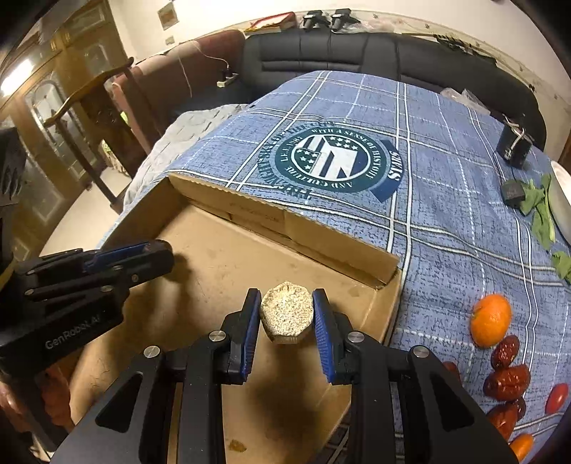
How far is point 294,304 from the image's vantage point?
10.8cm

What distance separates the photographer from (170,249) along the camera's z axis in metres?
0.15

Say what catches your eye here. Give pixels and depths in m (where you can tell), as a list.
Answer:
- orange mandarin [491, 319]
- small red tomato [557, 398]
- black binder clip [514, 141]
- round dark-green emblem [337, 161]: 0.204 m

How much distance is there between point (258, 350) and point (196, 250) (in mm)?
92

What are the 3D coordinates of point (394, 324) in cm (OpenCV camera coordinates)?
(6.9, 5.3, 11.6)

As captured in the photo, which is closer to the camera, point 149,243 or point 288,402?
point 288,402

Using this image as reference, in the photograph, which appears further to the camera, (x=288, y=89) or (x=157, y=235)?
(x=288, y=89)

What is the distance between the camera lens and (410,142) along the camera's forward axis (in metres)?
0.21

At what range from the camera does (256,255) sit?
6.13 inches

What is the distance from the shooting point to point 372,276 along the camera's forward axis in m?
0.12

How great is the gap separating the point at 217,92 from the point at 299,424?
1432mm

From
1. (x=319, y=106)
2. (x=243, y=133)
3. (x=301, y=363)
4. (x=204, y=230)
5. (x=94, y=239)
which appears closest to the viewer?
(x=301, y=363)

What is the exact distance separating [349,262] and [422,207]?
0.10 meters

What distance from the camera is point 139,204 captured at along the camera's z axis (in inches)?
6.29

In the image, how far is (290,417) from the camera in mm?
93

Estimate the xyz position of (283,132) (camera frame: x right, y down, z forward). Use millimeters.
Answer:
(1, -128, 245)

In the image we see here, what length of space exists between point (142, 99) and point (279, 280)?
3.222 ft

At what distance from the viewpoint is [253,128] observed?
0.26 metres
